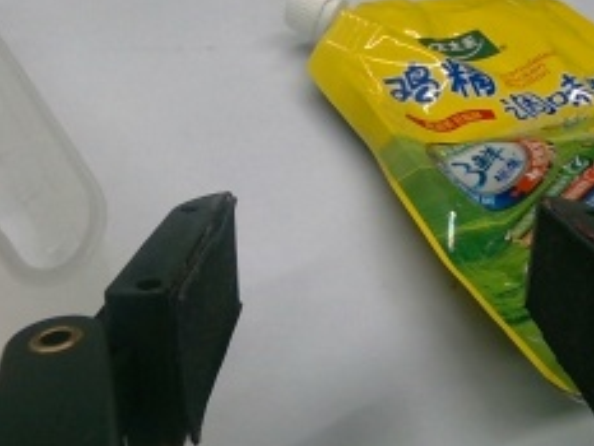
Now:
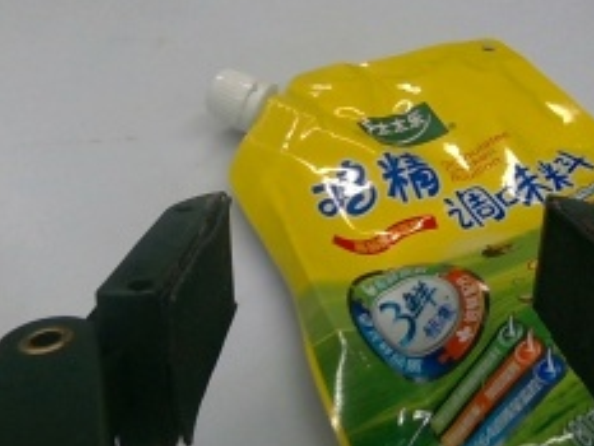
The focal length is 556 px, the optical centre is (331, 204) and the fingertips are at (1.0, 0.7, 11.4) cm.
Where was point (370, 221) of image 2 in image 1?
[436, 109]
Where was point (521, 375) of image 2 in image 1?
[592, 187]
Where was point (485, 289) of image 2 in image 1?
[549, 144]
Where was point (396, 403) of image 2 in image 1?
[477, 220]
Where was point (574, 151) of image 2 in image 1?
out of view
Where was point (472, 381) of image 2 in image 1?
[548, 196]
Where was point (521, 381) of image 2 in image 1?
[593, 189]
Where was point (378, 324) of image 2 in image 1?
[453, 172]
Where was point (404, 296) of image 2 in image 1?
[472, 158]
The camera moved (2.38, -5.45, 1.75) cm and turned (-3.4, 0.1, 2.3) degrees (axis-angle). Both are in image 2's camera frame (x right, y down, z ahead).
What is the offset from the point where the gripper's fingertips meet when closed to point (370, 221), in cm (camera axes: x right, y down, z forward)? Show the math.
Match in image 1: (436, 109)
Lens distortion: small
Without the rotation = (436, 109) rotated by (3.4, -0.1, -2.3) degrees = (432, 71)
Disparity in y = 71 − 221 = -150 px
Pixels from centre = 71 − 204 = -133 px
Depth = (focal length × move down − pixels from centre × move ahead) ÷ disparity = (556 × (-5.45) − (-133) × 1.75) ÷ (-150) = (-3030.2 − (-232.75)) ÷ (-150) = -2797.45 ÷ (-150) = 18.6 cm
Right of the camera = (x − centre x) × depth ÷ focal length = (370 − 331) × 18.6 ÷ 556 = 1.3 cm
Down from the camera = (y − centre y) × depth ÷ focal length = (221 − 204) × 18.6 ÷ 556 = 0.6 cm
From the fingertips = (right, down, depth) − fingertips = (1.3, 0.6, 18.6) − (1.0, 0.7, 11.4) = (0.3, -0.1, 7.2) cm
If I closed now, would that point be between the fingertips? no
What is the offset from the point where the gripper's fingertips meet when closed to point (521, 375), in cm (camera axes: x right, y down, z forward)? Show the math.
Match in image 1: (592, 187)
Lens distortion: small
Without the rotation = (592, 187) rotated by (3.4, -0.1, -2.3) degrees = (590, 143)
Disparity in y = 143 − 375 = -232 px
Pixels from centre = 143 − 204 = -61 px
Depth = (focal length × move down − pixels from centre × move ahead) ÷ disparity = (556 × (-5.45) − (-61) × 1.75) ÷ (-232) = (-3030.2 − (-106.75)) ÷ (-232) = -2923.45 ÷ (-232) = 12.6 cm
Right of the camera = (x − centre x) × depth ÷ focal length = (521 − 331) × 12.6 ÷ 556 = 4.3 cm
Down from the camera = (y − centre y) × depth ÷ focal length = (375 − 204) × 12.6 ÷ 556 = 3.9 cm
From the fingertips = (right, down, depth) − fingertips = (4.3, 3.9, 12.6) − (1.0, 0.7, 11.4) = (3.3, 3.2, 1.2) cm
If I closed now, would that point be between the fingertips? no
